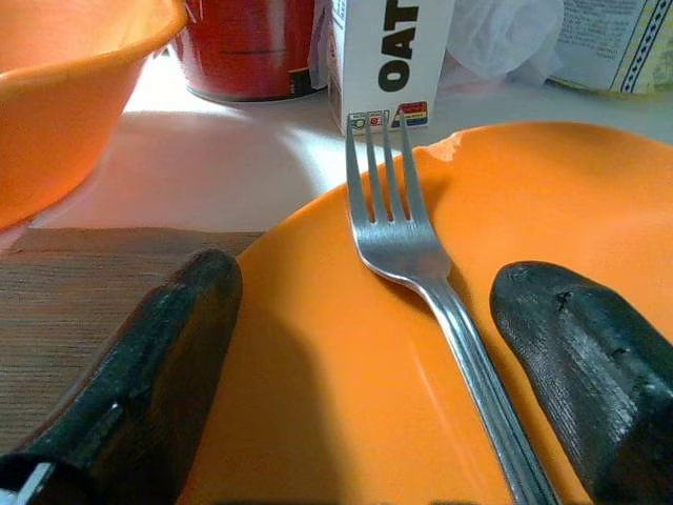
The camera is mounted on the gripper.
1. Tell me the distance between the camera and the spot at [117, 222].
15 centimetres
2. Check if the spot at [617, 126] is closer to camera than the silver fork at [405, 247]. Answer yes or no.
No
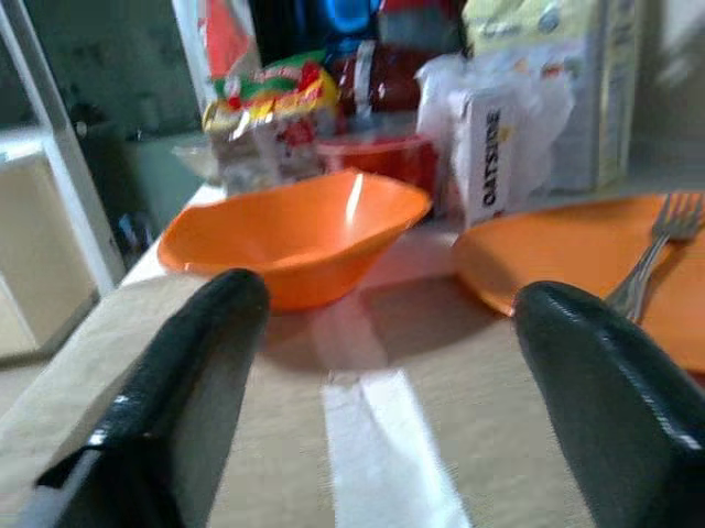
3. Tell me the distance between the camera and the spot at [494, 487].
17 centimetres
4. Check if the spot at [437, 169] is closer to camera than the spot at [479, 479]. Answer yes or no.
No
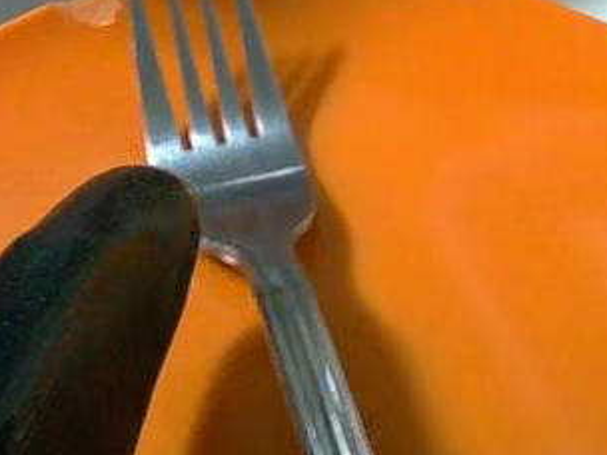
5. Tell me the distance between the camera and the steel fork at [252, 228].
13 centimetres
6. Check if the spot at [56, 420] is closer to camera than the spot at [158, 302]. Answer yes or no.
Yes
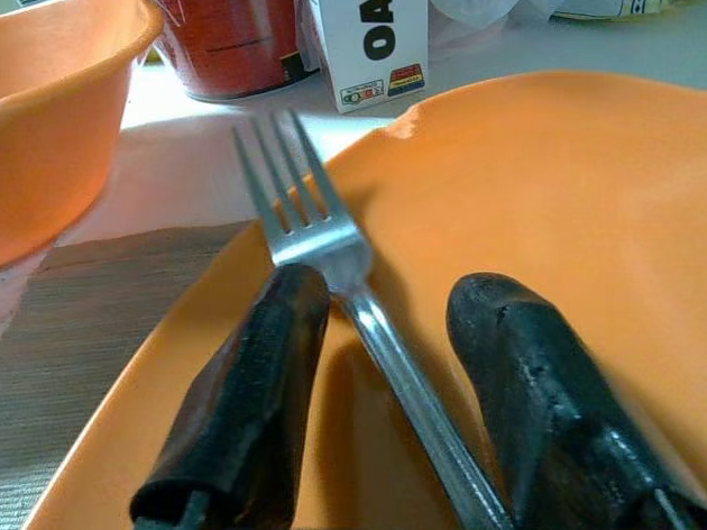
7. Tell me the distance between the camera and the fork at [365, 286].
12 centimetres
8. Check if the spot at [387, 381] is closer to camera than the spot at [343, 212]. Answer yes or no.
Yes
